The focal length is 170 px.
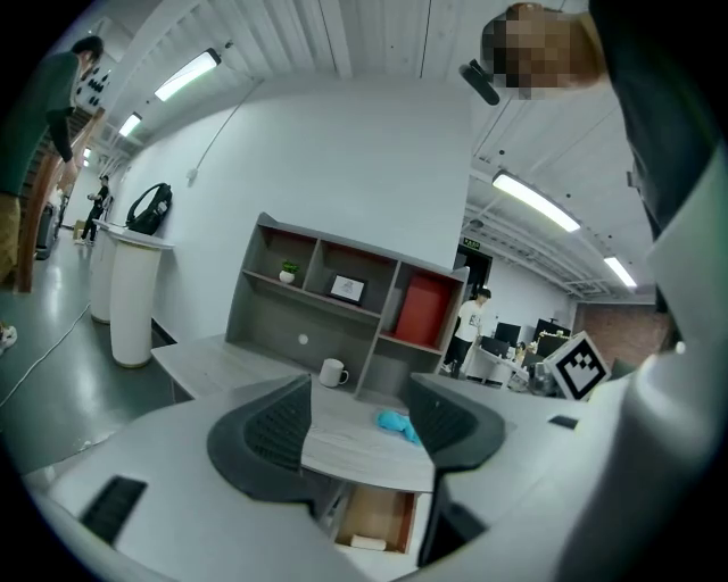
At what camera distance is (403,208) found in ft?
2.458

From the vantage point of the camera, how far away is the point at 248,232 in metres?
0.819

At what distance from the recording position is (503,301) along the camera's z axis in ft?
10.465

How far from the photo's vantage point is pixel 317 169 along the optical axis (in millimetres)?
794

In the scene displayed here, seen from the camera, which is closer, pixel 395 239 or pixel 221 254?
pixel 395 239

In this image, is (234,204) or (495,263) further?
(495,263)

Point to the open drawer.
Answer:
[375,515]

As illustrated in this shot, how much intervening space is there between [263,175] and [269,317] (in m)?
0.838

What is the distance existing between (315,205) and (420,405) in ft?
2.946

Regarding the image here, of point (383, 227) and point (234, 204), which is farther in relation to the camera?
point (234, 204)

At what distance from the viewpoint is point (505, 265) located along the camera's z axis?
3223 mm

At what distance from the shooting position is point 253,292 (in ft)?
2.470

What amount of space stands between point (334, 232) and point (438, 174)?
61.5 cm

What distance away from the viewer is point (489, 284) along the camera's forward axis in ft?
10.626

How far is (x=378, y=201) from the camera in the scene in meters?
0.759

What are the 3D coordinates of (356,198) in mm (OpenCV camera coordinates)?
(-37, -443, 768)

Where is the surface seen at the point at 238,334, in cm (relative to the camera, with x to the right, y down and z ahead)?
(-60.9, 21.8, 70.5)

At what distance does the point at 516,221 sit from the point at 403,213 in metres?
2.697
